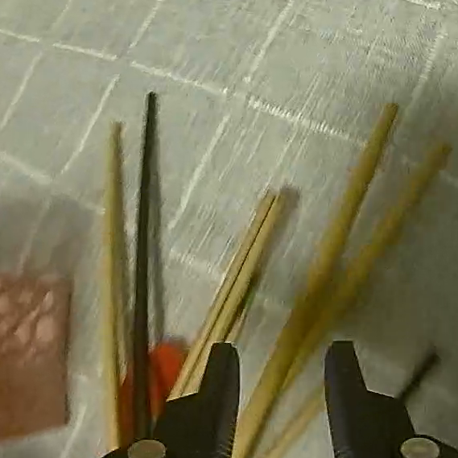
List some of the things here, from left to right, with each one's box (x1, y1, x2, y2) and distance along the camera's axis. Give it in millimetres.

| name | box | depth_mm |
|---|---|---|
| wooden chopstick | [102, 122, 124, 452] | 212 |
| wooden chopstick | [130, 92, 157, 440] | 183 |

